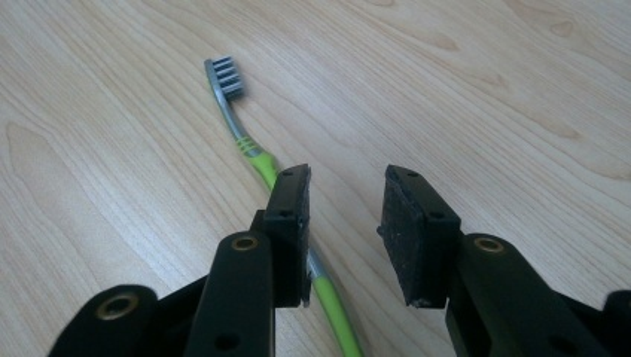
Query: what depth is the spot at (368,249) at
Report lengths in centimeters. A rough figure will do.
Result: 16 centimeters
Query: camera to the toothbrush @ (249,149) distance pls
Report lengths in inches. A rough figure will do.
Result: 7 inches
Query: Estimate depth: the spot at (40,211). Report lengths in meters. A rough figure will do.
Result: 0.17 meters
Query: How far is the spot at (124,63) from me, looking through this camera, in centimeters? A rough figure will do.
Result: 20 centimeters
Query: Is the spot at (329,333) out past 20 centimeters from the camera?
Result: No
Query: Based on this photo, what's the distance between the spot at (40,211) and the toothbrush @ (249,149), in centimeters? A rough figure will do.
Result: 12 centimeters
